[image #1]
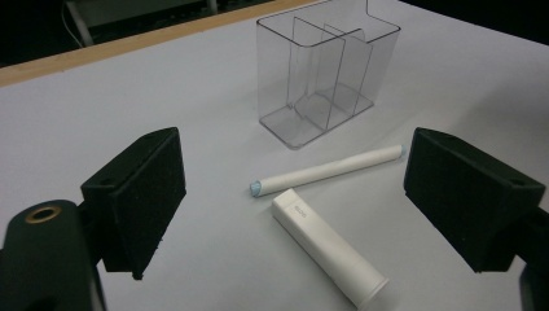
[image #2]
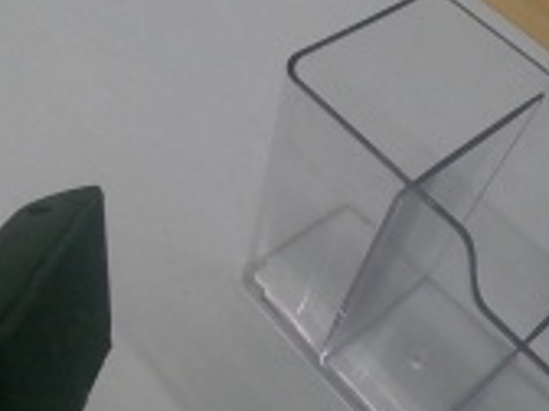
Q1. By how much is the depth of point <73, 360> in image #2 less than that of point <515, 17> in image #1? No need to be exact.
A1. 48 cm.

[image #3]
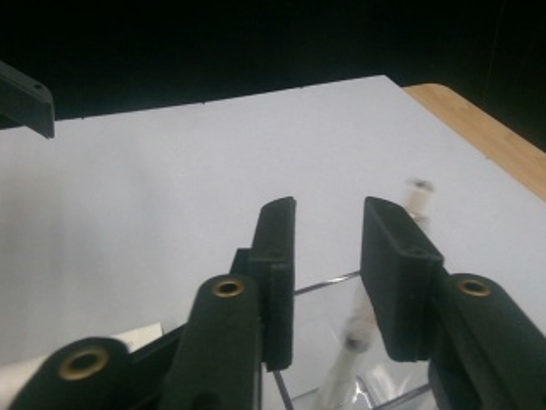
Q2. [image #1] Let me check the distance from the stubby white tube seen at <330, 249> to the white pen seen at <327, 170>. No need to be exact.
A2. 8 cm.

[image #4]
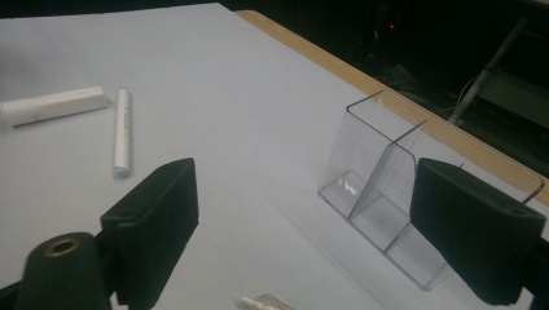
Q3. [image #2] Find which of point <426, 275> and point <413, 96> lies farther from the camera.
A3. Point <413, 96>.

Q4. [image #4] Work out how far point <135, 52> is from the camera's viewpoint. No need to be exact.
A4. 44 cm.

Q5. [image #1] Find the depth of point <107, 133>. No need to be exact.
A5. 28 cm.

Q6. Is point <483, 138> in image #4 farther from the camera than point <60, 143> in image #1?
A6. Yep.

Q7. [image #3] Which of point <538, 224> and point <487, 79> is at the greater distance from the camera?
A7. Point <487, 79>.

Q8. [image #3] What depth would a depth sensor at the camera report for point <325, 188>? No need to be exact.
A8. 33 cm.

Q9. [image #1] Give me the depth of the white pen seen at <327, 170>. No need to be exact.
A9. 24 cm.

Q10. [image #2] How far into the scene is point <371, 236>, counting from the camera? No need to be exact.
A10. 18 cm.

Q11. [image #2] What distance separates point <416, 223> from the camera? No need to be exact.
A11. 16 cm.

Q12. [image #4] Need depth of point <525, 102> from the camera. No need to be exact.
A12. 134 cm.

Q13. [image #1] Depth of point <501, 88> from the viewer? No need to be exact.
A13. 35 cm.

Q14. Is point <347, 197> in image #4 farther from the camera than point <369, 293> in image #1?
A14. Yep.

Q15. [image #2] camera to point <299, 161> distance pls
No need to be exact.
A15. 19 cm.

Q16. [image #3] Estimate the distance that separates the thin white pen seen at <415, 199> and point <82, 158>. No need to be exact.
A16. 31 cm.

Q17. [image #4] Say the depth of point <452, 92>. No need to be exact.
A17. 165 cm.

